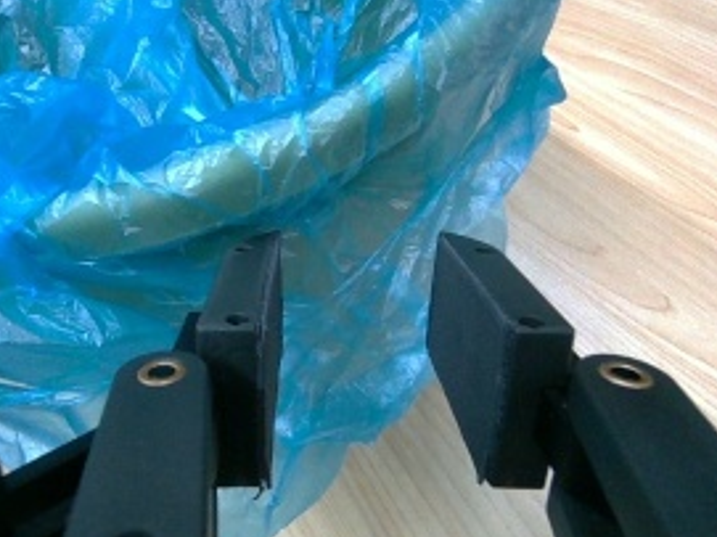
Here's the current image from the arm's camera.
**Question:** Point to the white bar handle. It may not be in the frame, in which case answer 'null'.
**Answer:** null

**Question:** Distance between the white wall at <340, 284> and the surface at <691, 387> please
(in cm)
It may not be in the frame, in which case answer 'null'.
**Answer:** null

